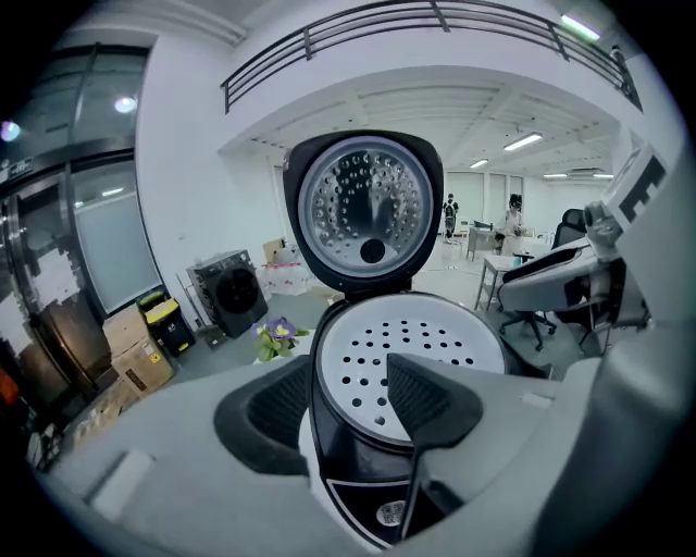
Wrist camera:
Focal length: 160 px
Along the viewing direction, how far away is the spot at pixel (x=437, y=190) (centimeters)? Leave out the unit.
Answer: 23.6
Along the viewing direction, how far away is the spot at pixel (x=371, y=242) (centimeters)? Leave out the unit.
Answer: 27.8
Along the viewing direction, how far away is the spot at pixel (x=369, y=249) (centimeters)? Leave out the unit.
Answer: 28.4
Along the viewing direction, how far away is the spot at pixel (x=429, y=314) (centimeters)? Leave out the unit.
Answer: 26.0
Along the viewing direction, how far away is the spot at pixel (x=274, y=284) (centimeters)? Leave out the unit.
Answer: 247.1
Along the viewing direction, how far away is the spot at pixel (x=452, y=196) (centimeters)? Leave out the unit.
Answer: 430.4
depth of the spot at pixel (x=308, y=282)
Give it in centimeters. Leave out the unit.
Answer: 262.4
